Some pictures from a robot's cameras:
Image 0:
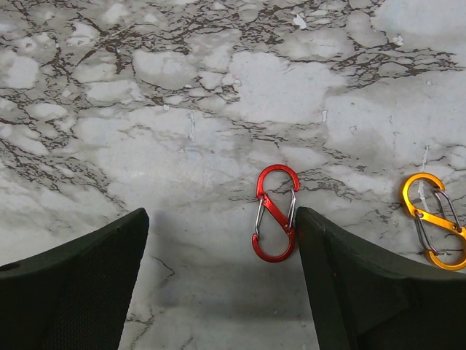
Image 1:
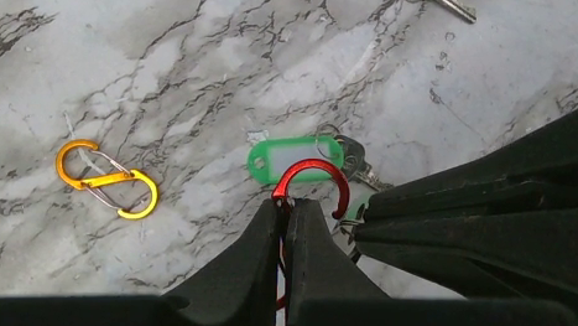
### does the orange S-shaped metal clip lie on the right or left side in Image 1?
Left.

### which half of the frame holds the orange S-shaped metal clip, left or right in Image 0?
Right.

